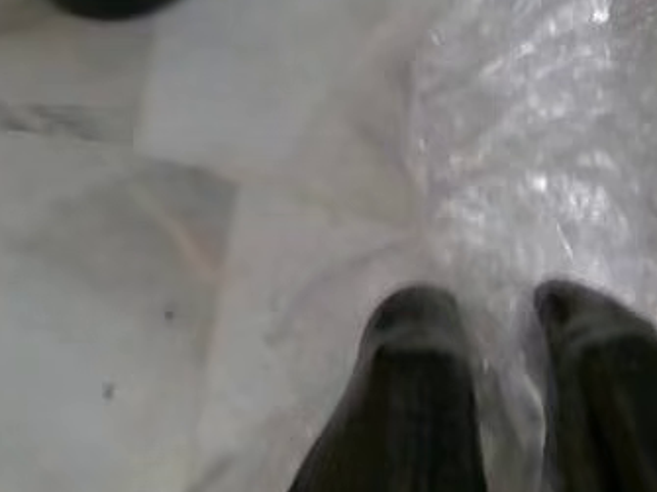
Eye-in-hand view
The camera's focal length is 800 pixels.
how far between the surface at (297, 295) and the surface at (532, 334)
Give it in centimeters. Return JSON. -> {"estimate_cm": 73.2}
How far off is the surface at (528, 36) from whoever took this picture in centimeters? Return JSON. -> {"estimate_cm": 12.5}
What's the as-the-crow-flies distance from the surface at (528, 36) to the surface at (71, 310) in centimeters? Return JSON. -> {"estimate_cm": 78.6}
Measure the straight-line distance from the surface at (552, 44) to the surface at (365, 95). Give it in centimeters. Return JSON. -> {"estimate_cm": 76.6}
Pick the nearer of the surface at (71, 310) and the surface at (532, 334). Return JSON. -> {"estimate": "surface at (532, 334)"}
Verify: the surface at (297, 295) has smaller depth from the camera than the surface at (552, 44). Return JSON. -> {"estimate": false}
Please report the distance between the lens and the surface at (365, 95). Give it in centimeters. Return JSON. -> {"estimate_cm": 87.8}
